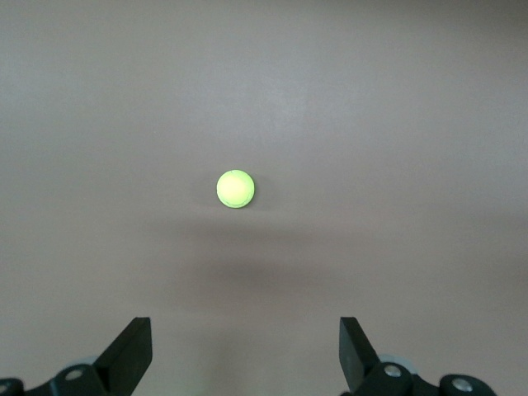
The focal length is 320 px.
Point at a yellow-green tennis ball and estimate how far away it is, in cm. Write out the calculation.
Position in the image: (235, 186)
Opposite edges: (217, 188), (254, 188)
Apparent size = 254 − 217 = 37 px
True size ≈ 6.4 cm
Distance = focal length × true size ÷ apparent size = 320 × 6.4 ÷ 37 = 55.4 cm
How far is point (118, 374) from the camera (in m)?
0.119
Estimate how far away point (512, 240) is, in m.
0.595
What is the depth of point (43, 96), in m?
0.576
